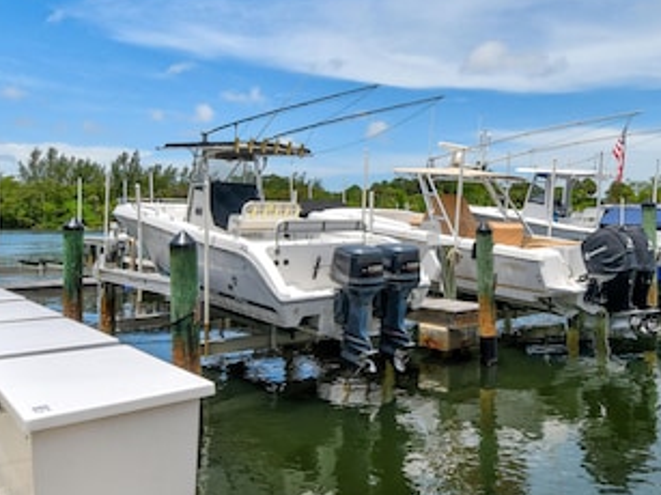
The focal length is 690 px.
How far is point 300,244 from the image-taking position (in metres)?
9.60

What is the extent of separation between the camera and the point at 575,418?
8615 millimetres

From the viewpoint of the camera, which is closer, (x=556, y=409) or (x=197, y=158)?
(x=556, y=409)

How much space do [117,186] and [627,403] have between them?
63726mm

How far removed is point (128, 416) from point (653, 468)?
19.0 ft

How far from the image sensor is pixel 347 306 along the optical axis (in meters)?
8.90

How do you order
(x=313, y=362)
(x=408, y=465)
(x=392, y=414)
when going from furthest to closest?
(x=313, y=362)
(x=392, y=414)
(x=408, y=465)

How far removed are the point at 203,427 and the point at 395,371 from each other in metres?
2.85

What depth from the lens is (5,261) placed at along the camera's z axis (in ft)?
90.6

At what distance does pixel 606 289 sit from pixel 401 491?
5.96 metres

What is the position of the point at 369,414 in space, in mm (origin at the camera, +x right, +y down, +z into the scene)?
(522, 2092, 8819)

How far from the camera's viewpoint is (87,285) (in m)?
17.4

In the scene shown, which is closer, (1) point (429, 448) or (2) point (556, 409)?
(1) point (429, 448)

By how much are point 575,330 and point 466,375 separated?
3.27 metres

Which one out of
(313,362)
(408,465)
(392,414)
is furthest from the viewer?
(313,362)

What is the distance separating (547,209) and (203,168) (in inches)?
343

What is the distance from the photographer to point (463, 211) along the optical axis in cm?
1397

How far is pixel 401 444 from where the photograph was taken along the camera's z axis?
7772mm

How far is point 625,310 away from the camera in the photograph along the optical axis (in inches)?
424

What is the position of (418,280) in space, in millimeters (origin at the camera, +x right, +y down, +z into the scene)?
(1210, 448, 9258)

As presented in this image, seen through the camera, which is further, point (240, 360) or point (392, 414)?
point (240, 360)

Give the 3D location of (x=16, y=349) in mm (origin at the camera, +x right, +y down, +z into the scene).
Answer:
(-1623, 533, 3957)

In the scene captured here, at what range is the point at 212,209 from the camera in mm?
11541
